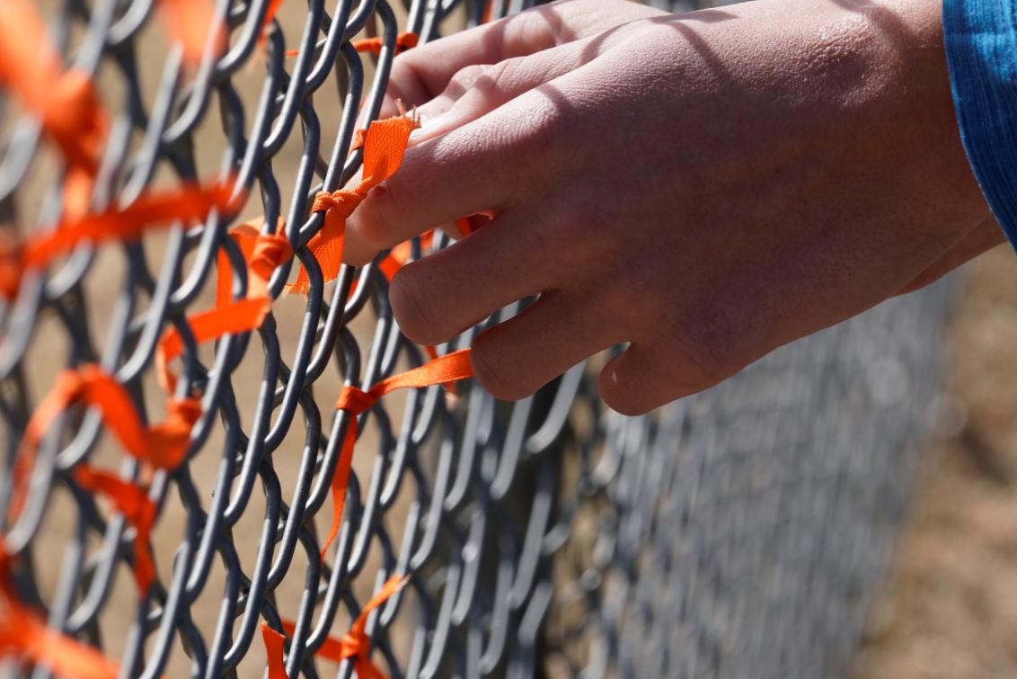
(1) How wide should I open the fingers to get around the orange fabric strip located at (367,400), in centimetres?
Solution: 0.8 centimetres.
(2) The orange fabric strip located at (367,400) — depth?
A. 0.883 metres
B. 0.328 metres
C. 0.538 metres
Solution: C
